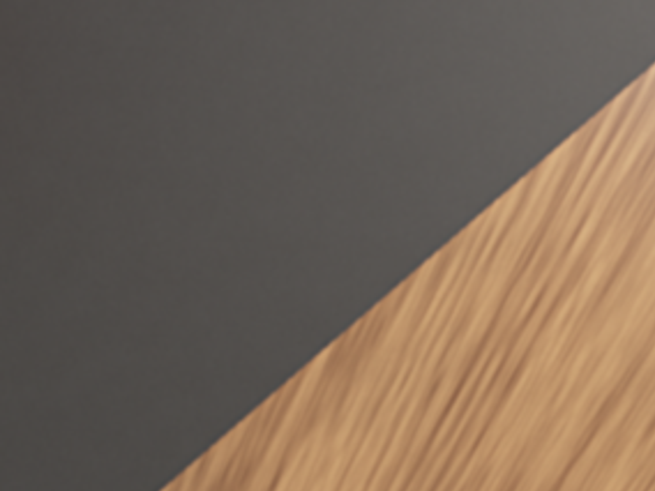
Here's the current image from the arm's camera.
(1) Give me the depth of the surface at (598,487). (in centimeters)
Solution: 37.0 cm
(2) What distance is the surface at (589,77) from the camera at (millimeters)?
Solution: 312 mm
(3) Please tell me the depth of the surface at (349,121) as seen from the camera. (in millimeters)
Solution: 308 mm
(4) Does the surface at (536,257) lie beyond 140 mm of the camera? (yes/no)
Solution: Yes
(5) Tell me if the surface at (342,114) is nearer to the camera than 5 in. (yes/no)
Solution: No
